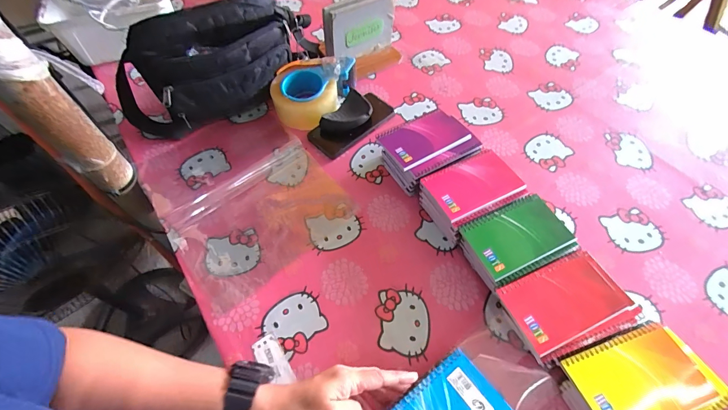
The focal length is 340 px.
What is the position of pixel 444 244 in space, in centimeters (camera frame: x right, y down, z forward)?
(12.1, 5.9, 51.1)

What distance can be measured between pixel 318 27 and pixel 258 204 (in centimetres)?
51.5

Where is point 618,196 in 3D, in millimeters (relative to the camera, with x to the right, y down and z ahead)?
(414, -13, 552)

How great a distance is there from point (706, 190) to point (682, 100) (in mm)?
242

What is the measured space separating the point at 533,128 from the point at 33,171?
1583 mm

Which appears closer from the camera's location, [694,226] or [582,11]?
[694,226]

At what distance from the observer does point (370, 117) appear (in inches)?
24.36

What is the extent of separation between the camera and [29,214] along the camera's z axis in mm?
534

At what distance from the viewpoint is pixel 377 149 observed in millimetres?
611

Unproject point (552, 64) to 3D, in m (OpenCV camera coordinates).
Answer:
(0.410, -0.305, 0.738)

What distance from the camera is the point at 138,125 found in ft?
2.029

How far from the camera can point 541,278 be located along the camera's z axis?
0.423 meters

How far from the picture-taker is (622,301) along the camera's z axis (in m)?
0.408

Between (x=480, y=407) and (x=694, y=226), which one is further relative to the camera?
(x=694, y=226)

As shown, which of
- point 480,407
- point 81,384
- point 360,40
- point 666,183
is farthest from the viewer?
point 360,40

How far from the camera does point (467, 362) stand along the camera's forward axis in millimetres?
375

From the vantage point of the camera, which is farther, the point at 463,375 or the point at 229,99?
the point at 229,99

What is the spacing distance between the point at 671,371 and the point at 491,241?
0.735ft

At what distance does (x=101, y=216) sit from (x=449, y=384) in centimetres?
143.3

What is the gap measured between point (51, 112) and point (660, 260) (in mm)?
850

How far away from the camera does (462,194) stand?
490 millimetres

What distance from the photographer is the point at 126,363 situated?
0.306 meters

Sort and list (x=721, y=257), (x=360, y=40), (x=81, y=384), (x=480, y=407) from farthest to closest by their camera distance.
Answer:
(x=360, y=40) → (x=721, y=257) → (x=480, y=407) → (x=81, y=384)
